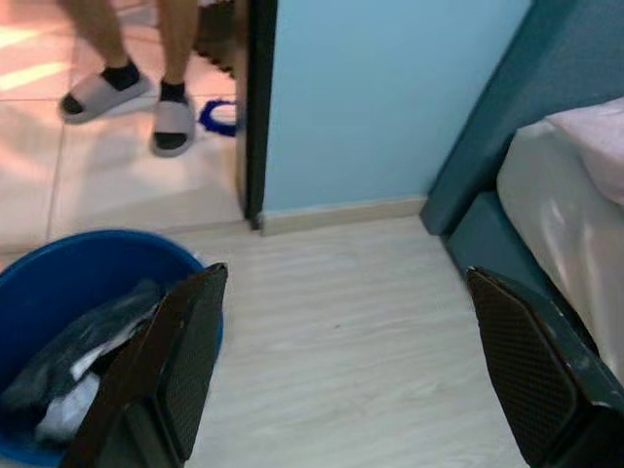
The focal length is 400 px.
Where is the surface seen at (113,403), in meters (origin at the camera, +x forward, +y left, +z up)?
(0.062, 0.031, -0.027)

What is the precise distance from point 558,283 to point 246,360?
55.4 cm

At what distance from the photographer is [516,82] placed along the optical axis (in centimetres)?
66.3

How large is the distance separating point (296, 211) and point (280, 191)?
0.077 metres

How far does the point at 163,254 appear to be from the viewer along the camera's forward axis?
56.3 cm

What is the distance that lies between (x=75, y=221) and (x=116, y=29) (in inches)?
17.53

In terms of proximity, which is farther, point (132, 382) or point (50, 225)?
point (50, 225)

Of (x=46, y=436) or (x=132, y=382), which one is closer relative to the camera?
(x=132, y=382)

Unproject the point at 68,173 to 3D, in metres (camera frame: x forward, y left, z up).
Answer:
(0.920, 0.570, 0.135)

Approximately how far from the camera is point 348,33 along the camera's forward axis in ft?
1.906

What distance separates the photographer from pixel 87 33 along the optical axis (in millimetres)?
869

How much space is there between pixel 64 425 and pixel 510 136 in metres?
0.831

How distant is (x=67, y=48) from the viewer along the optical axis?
1.189 metres

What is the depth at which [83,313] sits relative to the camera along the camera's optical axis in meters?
0.609

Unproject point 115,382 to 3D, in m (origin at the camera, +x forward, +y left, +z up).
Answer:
(0.066, 0.033, -0.025)

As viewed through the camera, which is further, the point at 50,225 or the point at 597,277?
the point at 50,225

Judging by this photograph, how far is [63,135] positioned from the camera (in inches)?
38.72

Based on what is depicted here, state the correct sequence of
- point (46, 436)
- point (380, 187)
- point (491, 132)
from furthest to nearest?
1. point (380, 187)
2. point (491, 132)
3. point (46, 436)

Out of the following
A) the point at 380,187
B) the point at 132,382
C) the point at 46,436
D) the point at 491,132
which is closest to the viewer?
the point at 132,382

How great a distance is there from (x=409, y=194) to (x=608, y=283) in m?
0.468

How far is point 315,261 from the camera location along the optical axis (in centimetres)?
89.3

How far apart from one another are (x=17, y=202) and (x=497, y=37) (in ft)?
3.269

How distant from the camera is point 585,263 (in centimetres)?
58.7
